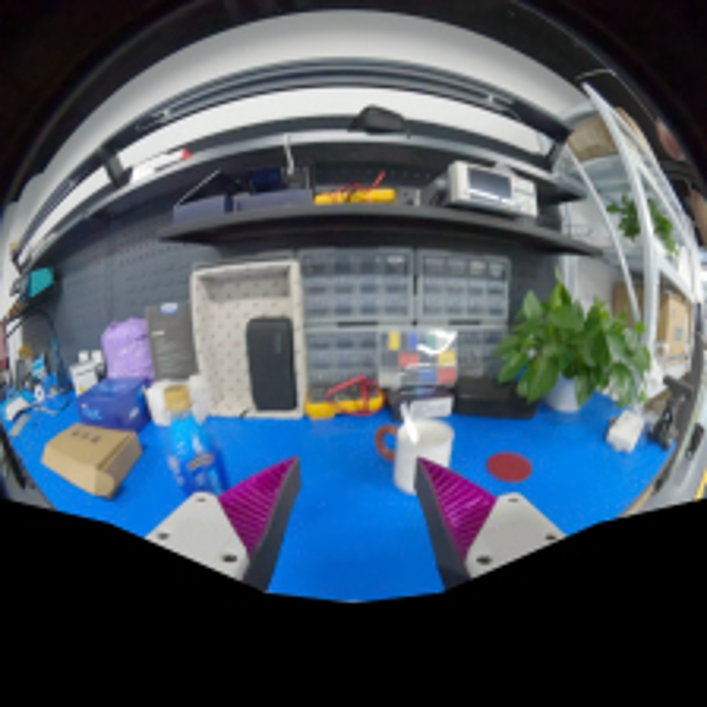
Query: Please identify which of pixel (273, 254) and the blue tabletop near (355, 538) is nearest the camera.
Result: the blue tabletop near (355, 538)
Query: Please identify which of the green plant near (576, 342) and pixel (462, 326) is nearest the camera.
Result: the green plant near (576, 342)
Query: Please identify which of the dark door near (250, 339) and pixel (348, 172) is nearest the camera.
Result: the dark door near (250, 339)
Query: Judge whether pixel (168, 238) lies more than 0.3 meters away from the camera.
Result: yes
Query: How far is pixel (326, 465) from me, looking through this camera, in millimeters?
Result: around 450 millimeters
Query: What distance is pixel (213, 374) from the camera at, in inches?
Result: around 24.9 inches
